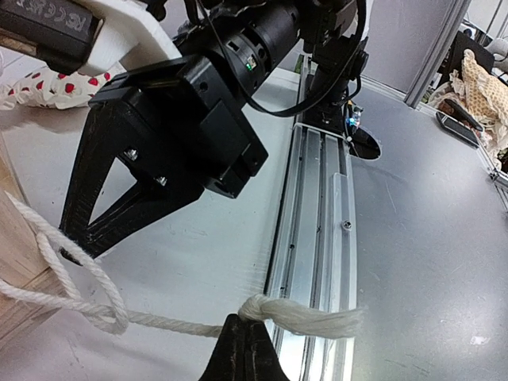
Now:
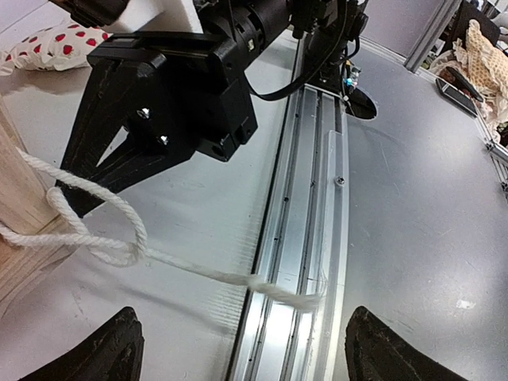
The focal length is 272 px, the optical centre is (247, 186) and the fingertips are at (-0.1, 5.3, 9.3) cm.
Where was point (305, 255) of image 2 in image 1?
[313, 304]
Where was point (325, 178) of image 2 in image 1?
[332, 222]
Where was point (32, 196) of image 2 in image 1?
[22, 245]
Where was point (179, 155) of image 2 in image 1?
[184, 197]
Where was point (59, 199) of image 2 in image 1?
[48, 252]
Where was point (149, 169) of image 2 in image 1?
[152, 214]
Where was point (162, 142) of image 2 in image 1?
[160, 183]
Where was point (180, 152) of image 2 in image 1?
[184, 192]
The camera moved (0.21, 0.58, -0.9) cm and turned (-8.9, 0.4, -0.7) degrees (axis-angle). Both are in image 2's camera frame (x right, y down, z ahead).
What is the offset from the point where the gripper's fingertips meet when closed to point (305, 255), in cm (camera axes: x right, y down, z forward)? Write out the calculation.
Same point in image 1: (313, 304)
Lens distortion: too large to triangulate
Estimated depth ≈ 25.3 cm
Right of the camera ≈ 5.7 cm
Down from the camera ≈ 6.7 cm
Offset = (right, down, depth) - fingertips = (5.7, 6.7, 25.3) - (-0.1, 5.3, 9.3) = (5.8, 1.4, 16.0) cm
Would closing now pinch that exact spot? no
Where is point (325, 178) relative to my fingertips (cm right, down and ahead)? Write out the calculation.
Same point in image 1: (332, 222)
Lens distortion: small
With the camera's turn undone = (332, 222) rotated by (8.9, -0.4, 0.7) degrees = (329, 181)
Shift in x = 329 - 325 = 4 px, too small to triangulate
Estimated depth ≈ 30.8 cm
Right of the camera ≈ 9.1 cm
Down from the camera ≈ -1.0 cm
Offset = (right, down, depth) - fingertips = (9.1, -1.0, 30.8) - (-0.1, 5.3, 9.3) = (9.2, -6.3, 21.5) cm
Would closing now pinch that exact spot? no
